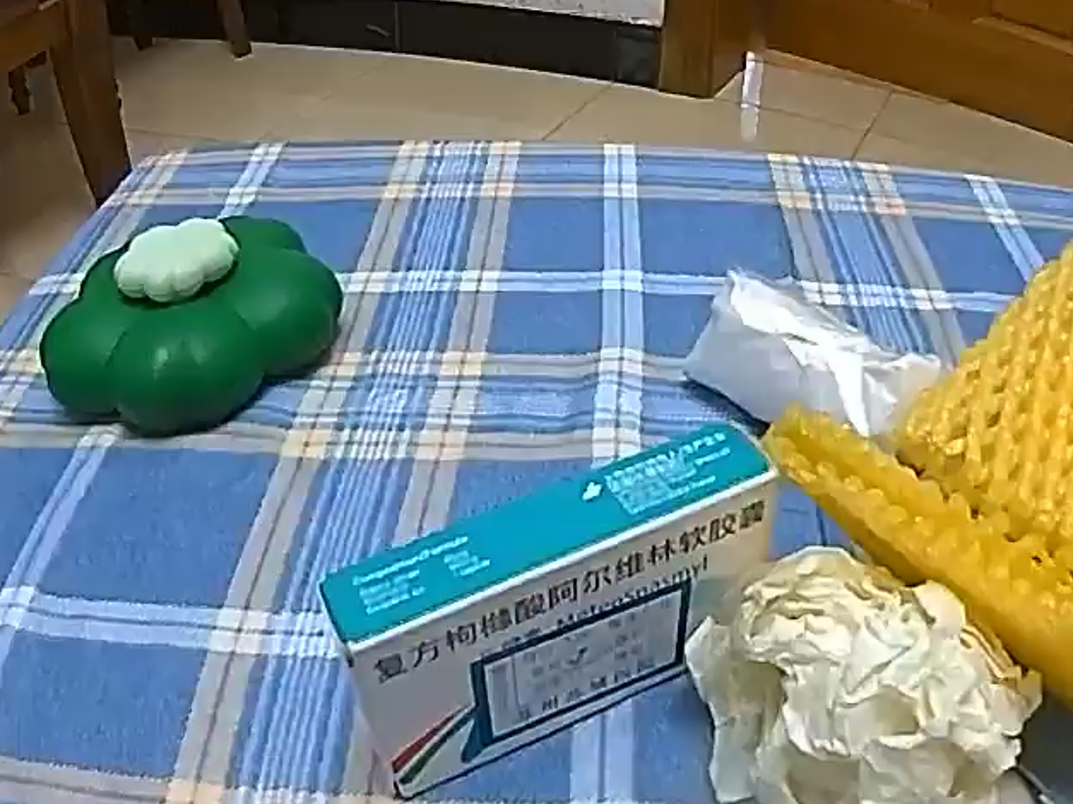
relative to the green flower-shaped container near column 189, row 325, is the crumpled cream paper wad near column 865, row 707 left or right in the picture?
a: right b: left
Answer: a
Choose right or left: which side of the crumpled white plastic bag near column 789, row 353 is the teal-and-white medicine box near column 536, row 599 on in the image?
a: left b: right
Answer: a
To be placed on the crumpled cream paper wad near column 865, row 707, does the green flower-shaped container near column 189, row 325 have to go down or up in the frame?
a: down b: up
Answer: a
